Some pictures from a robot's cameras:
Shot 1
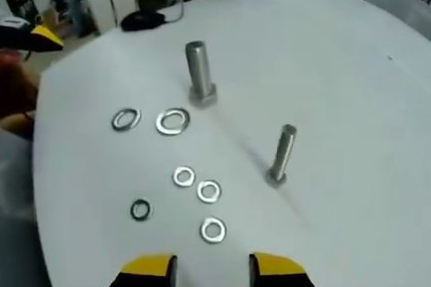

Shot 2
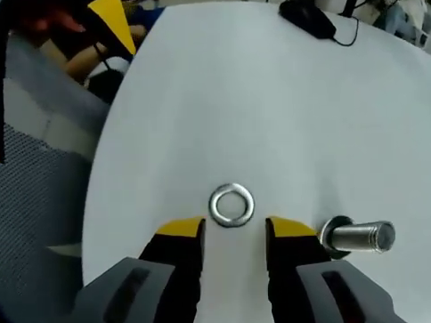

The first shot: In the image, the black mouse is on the left.
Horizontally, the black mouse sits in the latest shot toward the right.
